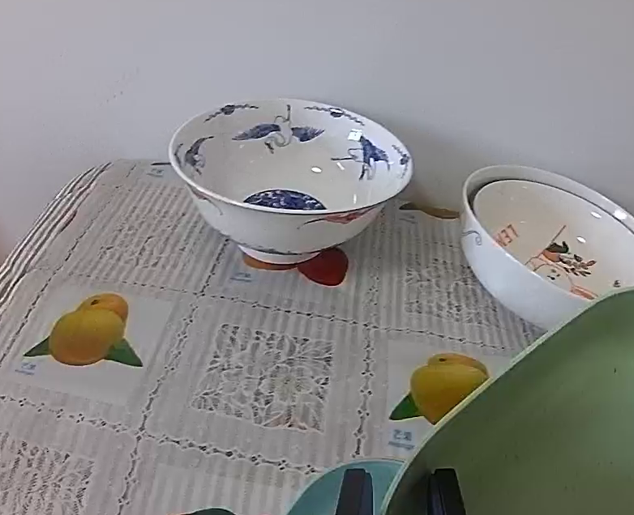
Query: which is deeper the spot at pixel x=65, y=346 or the spot at pixel x=14, y=170
Options: the spot at pixel x=65, y=346 | the spot at pixel x=14, y=170
Result: the spot at pixel x=14, y=170
Query: The spot at pixel x=546, y=41: more than 20in from the lens or not?
Options: Yes | No
Result: No
Query: As seen in the photo, which lies farther from the camera: the spot at pixel x=182, y=84 or the spot at pixel x=470, y=10?
Options: the spot at pixel x=470, y=10 | the spot at pixel x=182, y=84
Result: the spot at pixel x=182, y=84
Query: Along the viewing direction, how far away is the spot at pixel x=53, y=44?
Options: 17in | 11in
Result: 17in
Query: What is the depth value of the spot at pixel x=589, y=149?
Options: 4in | 8in | 17in | 2in
Result: 17in
